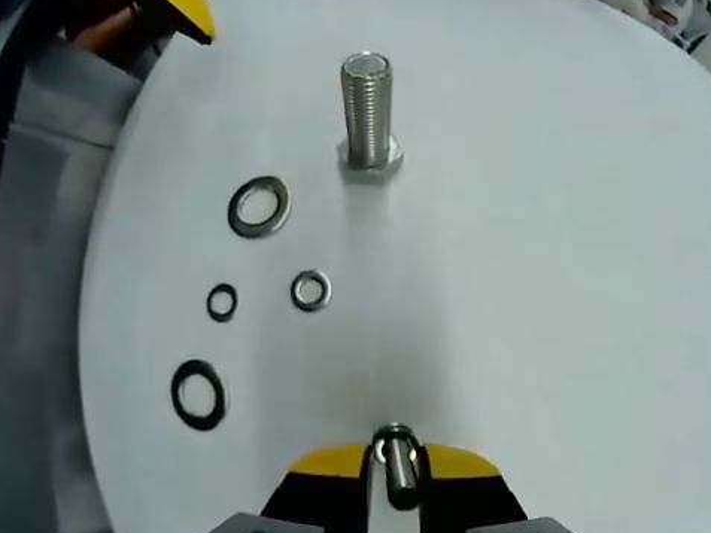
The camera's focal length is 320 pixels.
Depth estimate for the spot at <598, 444>, please. Use millimeters. Tell me briefly. Answer: The spot at <598, 444> sits 109 millimeters from the camera.
Please give distance of the spot at <385, 186> from the large bolt at <367, 110>. Use millimeters. Answer in a sentence. Answer: The estimated distance from the large bolt at <367, 110> to the spot at <385, 186> is 49 millimeters.
Does the large bolt at <367, 110> lie beyond 200 millimeters of the camera? Answer: No.
Order the spot at <397, 436> and the spot at <434, 243> by distance to the camera: which is closest? Answer in a sentence. Answer: Weighing the spot at <397, 436> against the spot at <434, 243> for camera distance, the nearer is the spot at <397, 436>.
Let me know the depth of the spot at <385, 186>. Use millimeters. Answer in a sentence. Answer: Judging by eye, the spot at <385, 186> is 156 millimeters from the camera.
